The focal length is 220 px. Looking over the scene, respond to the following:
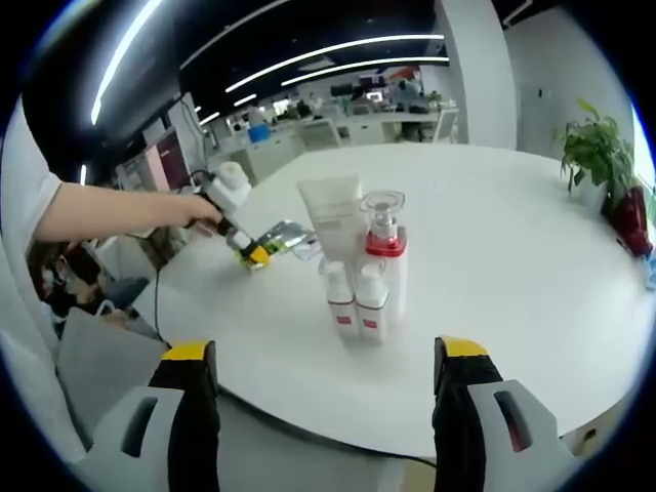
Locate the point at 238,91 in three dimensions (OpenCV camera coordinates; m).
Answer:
(-2.040, -3.706, 3.903)

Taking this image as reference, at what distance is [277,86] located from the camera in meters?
4.004

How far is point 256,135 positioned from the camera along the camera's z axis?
2.785 metres

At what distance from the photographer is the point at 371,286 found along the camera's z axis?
0.184m

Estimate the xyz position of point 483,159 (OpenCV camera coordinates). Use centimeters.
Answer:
(65.2, -36.1, 66.1)

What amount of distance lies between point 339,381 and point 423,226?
331 millimetres

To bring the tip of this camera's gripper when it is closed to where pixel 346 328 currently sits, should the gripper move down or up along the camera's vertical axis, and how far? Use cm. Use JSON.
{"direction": "down", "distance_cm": 3.7}

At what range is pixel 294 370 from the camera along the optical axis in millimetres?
239

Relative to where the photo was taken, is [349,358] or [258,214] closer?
[349,358]

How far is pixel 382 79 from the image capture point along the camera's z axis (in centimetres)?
362.5

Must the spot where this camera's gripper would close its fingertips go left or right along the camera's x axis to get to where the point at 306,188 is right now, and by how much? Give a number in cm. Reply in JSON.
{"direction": "left", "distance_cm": 2.7}

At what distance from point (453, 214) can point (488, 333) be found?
11.37 inches

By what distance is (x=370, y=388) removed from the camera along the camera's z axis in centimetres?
20.0

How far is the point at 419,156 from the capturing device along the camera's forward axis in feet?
2.579

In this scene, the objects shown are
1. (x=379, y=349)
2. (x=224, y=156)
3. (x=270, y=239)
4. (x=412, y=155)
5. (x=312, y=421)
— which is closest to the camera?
(x=312, y=421)

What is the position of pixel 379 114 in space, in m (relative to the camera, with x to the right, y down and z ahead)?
(0.828, -1.979, 2.724)

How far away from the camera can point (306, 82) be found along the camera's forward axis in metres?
3.996

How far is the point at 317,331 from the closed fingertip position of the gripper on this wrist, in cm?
16.6

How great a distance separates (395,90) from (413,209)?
4.406 m

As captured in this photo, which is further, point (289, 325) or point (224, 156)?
point (224, 156)

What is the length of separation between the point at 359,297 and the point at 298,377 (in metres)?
0.134

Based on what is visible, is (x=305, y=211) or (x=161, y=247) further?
(x=161, y=247)

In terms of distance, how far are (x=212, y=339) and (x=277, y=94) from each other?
18.014ft

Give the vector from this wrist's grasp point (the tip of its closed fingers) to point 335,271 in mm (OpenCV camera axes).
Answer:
(-1, -34, 68)

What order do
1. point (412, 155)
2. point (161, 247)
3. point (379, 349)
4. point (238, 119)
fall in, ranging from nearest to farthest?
point (379, 349) → point (412, 155) → point (161, 247) → point (238, 119)

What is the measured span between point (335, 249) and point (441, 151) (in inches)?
34.68

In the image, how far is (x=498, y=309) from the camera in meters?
0.221
